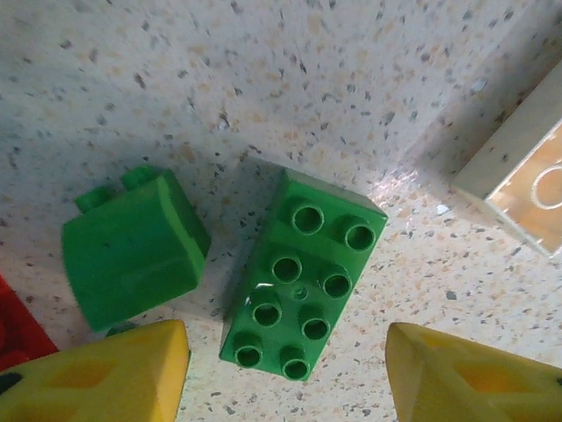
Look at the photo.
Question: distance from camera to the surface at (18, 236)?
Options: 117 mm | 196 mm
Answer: 117 mm

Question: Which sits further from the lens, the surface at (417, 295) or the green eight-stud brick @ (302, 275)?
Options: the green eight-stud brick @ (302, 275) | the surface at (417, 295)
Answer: the surface at (417, 295)

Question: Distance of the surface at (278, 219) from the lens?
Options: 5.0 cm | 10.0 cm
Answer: 10.0 cm

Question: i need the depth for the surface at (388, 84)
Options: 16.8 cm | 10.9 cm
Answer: 10.9 cm

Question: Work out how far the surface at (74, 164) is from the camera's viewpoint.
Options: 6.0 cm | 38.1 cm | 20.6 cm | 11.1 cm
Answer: 11.1 cm

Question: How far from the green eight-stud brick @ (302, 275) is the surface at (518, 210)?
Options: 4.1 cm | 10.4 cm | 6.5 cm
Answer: 6.5 cm

